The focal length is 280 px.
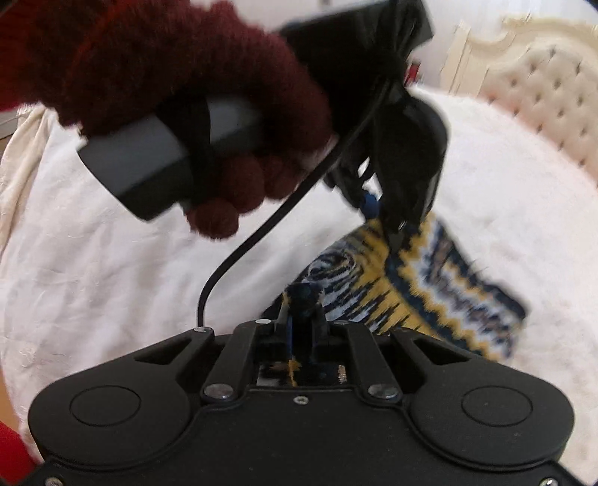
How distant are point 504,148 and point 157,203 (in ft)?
3.631

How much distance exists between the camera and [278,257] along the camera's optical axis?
0.996 feet

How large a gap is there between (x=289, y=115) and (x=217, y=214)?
0.050 m

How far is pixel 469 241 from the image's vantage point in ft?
1.252

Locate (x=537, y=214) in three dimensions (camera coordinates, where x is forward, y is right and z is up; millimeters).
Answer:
(518, 585, 86)

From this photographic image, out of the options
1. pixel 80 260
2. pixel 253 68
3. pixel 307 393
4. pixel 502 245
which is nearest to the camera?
pixel 307 393

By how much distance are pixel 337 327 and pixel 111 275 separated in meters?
0.255

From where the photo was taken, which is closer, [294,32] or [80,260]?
[294,32]

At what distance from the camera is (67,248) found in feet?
0.774

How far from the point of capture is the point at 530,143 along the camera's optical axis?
87.9 cm

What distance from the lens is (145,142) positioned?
0.274 feet

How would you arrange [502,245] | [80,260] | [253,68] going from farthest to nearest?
1. [502,245]
2. [80,260]
3. [253,68]

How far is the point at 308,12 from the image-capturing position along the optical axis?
1.151 m

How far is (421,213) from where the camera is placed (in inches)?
5.94

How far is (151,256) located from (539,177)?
1.133m

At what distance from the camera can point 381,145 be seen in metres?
0.131

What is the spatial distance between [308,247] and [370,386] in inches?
10.32

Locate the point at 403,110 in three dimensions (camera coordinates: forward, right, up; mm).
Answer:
(107, 44, 61)

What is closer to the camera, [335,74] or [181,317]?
[335,74]

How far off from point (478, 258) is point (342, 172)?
0.304 metres

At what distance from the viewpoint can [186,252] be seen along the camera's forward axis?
28.8cm

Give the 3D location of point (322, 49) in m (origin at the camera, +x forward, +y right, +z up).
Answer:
(0.095, 0.008, 0.083)

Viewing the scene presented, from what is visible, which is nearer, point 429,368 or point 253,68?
point 429,368
